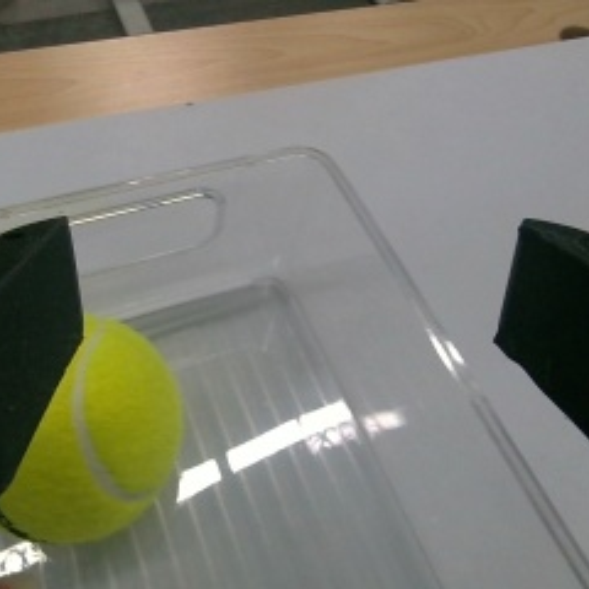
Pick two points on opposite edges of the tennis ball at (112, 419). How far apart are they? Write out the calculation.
Actual span ≈ 6.1 cm
Edge pixels: (29, 539), (159, 352)
Span in the image = √((159 − 29)² + (539 − 352)²) = 228 px
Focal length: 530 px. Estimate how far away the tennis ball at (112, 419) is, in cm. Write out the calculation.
Depth = focal length × actual span / span in the image = 530 × 6.1 / 228 = 14.2 cm
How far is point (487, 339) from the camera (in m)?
0.24
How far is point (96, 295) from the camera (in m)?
0.22
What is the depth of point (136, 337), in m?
0.15
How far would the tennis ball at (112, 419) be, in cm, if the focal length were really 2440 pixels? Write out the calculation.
Depth = focal length × actual span / span in the image = 2440 × 6.1 / 228 = 65.3 cm
